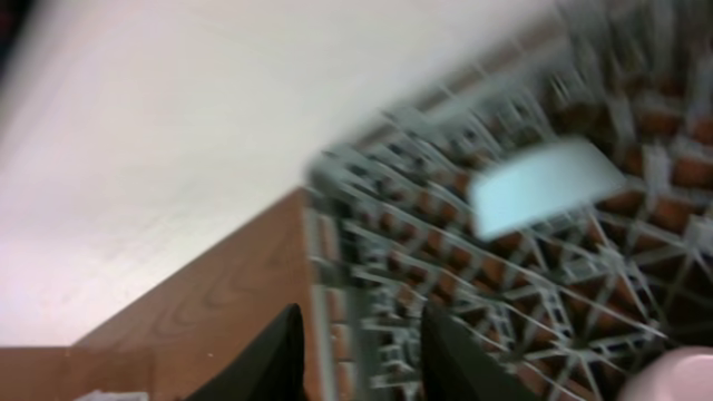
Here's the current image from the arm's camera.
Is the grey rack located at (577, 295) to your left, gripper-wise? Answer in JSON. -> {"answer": false}
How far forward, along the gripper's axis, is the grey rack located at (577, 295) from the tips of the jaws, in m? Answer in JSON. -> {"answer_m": 0.181}
